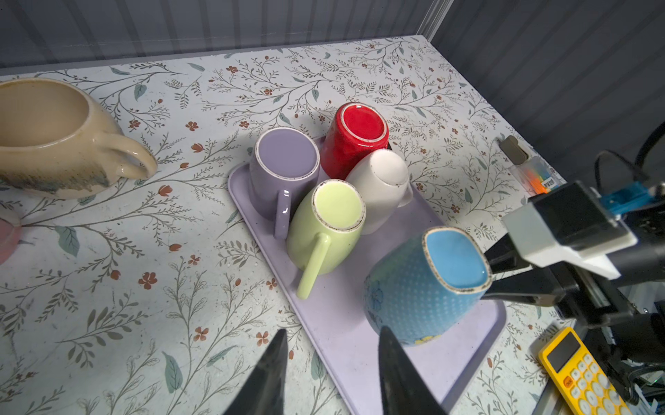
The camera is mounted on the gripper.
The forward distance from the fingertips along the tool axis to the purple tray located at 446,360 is 12.1 centimetres.
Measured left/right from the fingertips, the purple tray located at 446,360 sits 14.8 centimetres to the right.
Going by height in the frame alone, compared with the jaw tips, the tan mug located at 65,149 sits higher.
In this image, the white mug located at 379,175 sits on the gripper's right.
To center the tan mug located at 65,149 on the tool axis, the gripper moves 23.6 centimetres to the left and 3.8 centimetres up.
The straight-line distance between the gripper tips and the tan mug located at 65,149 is 28.2 centimetres.
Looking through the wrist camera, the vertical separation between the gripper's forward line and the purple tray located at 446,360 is 20.9 centimetres down.
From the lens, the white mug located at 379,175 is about 26.9 centimetres away.
